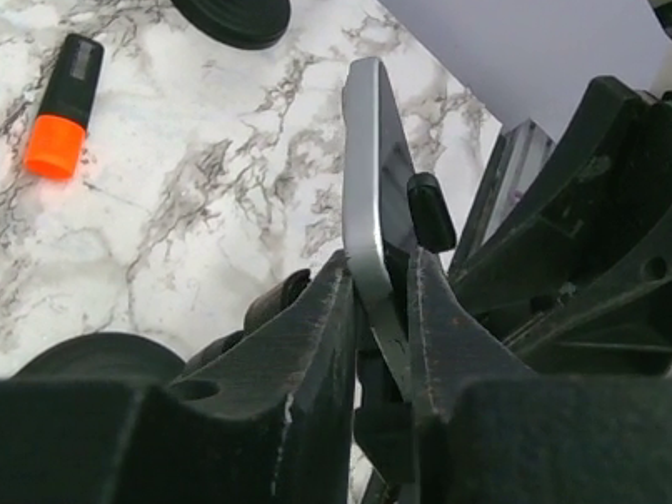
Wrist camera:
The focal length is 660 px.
Looking down the gripper's axis, the fingertips are behind the orange highlighter at pixel (59,134) by 18 centimeters.
The side offset from the fingertips to the orange highlighter at pixel (59,134) works out to 20 centimeters to the left.
